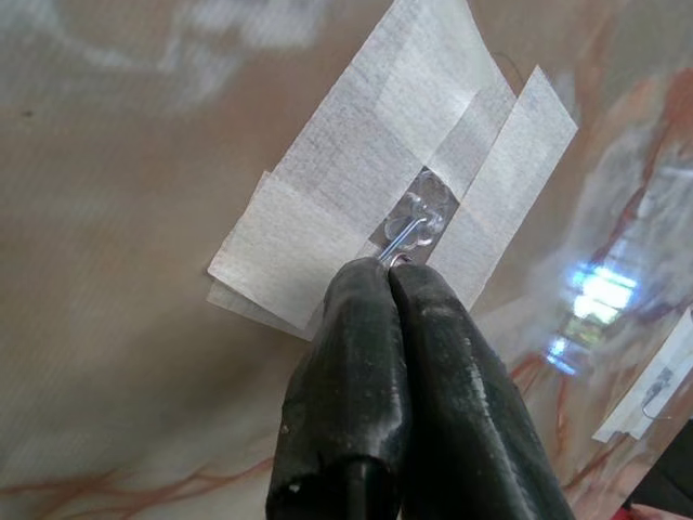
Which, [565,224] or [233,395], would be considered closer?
[233,395]

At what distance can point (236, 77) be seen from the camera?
8.7 centimetres

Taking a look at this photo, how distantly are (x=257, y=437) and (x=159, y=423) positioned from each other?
0.03 m

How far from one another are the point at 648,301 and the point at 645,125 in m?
0.13

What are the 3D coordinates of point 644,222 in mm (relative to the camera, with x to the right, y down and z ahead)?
(149, -14, 212)

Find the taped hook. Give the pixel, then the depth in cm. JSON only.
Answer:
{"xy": [409, 228], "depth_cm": 12.8}

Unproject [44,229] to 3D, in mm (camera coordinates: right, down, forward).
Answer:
(-55, -4, 80)

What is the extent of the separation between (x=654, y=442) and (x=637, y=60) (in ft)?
1.32

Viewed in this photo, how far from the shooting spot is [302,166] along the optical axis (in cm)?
10.2

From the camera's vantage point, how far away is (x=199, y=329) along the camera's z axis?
0.345 feet

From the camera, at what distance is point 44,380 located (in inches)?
3.59

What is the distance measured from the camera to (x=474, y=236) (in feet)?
0.47

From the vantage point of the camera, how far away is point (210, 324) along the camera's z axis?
0.11 meters

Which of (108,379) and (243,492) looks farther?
(243,492)

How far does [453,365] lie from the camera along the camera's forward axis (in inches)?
2.42

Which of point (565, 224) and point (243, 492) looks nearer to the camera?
point (243, 492)

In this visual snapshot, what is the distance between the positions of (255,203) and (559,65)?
0.10 metres

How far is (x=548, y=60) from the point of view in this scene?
131 millimetres
